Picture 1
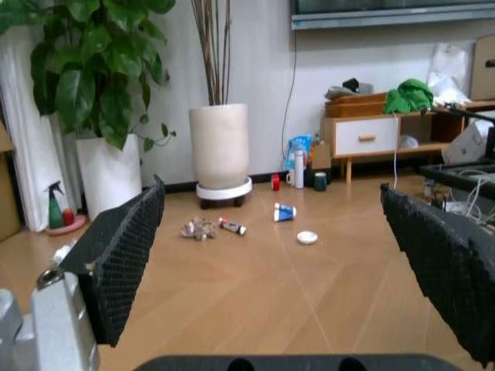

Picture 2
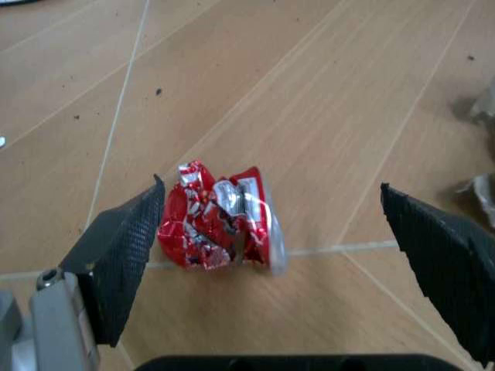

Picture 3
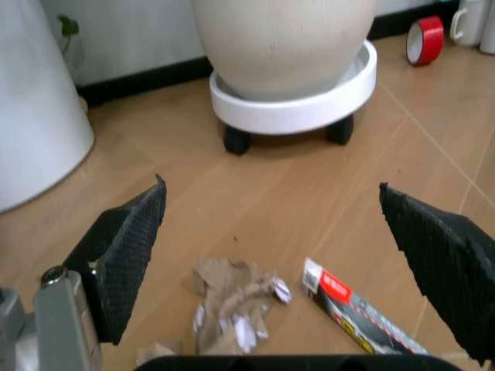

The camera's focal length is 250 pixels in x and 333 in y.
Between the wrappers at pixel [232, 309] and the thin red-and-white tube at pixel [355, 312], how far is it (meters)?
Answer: Around 0.15 meters.
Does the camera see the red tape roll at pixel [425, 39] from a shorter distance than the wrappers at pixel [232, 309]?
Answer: Nope.
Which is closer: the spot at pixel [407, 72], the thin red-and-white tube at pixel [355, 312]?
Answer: The thin red-and-white tube at pixel [355, 312].
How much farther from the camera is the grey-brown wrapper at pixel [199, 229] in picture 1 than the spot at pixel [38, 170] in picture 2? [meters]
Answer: 1.05 meters.
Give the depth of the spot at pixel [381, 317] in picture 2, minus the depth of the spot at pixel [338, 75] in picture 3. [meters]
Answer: -0.30 meters.
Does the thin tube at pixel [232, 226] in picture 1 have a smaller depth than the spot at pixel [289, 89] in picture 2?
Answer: Nope.
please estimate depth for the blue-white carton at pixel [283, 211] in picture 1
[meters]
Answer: Around 1.40 meters.
